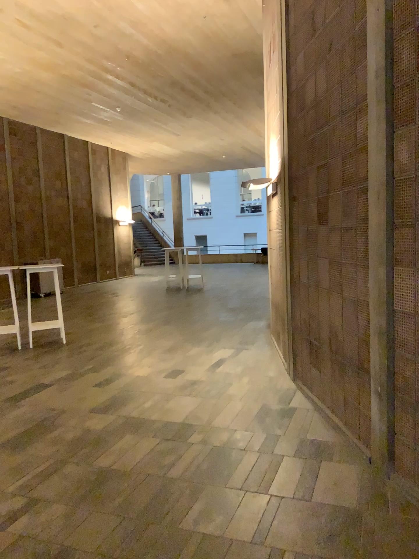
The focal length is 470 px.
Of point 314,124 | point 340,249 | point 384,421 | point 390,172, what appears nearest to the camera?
point 390,172

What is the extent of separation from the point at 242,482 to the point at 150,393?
180 centimetres

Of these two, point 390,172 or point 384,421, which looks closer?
point 390,172

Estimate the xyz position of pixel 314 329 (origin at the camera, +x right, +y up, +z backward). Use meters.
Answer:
(0.91, -0.45, -4.06)

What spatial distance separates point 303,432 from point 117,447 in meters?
1.40

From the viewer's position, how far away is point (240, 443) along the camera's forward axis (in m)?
3.43

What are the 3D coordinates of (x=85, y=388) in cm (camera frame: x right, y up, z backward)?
(-127, -112, -471)

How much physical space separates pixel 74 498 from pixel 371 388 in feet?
6.34

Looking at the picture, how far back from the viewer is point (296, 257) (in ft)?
14.8

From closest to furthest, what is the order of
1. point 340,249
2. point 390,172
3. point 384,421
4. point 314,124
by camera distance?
point 390,172, point 384,421, point 340,249, point 314,124

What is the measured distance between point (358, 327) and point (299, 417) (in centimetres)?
110

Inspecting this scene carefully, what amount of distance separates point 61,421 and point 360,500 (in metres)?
2.47

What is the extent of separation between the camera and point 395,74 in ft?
8.39

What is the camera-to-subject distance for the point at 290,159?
447cm

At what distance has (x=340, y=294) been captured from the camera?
11.3 feet

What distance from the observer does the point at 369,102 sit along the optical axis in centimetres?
276

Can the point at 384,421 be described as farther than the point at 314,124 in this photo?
No

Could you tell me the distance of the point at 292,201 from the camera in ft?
14.8

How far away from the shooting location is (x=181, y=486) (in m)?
2.87

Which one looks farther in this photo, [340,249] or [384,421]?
[340,249]

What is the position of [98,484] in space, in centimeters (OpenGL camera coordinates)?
(-70, -129, -292)

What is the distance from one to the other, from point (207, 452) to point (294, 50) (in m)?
3.50

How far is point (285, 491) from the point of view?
9.12 feet
